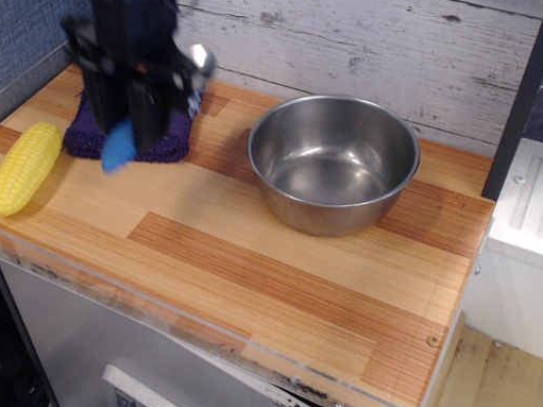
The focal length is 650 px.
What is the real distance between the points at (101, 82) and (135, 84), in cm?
3.2
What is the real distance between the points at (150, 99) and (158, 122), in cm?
3.5
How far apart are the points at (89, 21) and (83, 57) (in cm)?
2.4
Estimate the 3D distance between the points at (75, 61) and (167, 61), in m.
0.078
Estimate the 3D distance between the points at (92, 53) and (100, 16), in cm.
3.7
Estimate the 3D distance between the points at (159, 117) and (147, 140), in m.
0.018
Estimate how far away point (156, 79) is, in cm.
37.8
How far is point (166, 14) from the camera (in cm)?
38.3
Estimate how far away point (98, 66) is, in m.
0.397
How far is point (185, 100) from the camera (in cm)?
37.5
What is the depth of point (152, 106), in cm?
38.4
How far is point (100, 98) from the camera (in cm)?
40.9
